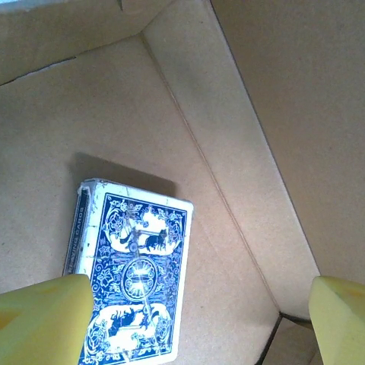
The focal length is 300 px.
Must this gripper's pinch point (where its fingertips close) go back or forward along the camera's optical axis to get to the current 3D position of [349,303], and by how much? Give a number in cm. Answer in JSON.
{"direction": "back", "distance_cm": 2.4}

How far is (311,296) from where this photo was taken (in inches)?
3.57

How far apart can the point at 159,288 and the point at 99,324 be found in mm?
35

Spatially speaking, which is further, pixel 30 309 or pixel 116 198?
pixel 116 198

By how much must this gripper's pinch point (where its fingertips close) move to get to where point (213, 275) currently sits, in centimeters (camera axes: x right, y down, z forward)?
(1.8, 3.6, 12.8)

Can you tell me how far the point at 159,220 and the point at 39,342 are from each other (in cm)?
9.8

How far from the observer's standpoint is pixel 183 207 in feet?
0.573

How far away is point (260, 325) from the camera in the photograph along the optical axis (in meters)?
0.254

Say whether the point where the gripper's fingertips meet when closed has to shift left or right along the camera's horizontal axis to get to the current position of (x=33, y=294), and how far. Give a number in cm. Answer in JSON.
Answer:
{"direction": "left", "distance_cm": 4.4}

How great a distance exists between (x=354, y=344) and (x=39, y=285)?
82mm

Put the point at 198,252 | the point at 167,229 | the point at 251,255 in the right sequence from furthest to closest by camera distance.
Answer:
the point at 251,255 > the point at 198,252 > the point at 167,229

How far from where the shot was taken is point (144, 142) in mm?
189

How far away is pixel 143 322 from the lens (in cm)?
15.3

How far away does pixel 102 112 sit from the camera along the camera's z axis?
0.561 ft

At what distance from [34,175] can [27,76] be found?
4.8cm

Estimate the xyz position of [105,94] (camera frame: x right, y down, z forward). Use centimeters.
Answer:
(-4.4, -5.1, 17.3)

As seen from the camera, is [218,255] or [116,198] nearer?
[116,198]

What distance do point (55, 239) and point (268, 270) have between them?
6.82 inches

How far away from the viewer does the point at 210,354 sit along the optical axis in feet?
0.697

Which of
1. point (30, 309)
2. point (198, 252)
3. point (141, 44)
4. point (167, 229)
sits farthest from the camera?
point (198, 252)

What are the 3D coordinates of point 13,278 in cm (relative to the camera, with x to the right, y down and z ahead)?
(-7.6, 4.3, 13.5)

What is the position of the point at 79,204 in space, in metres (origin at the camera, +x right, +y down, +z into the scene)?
(-0.050, 0.011, 0.147)

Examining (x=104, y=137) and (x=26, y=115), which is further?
(x=104, y=137)

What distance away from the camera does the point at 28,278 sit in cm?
14.0

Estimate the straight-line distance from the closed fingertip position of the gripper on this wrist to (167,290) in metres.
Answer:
0.076

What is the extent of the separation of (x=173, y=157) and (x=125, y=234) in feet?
0.238

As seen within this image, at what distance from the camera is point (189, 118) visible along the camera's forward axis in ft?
0.672
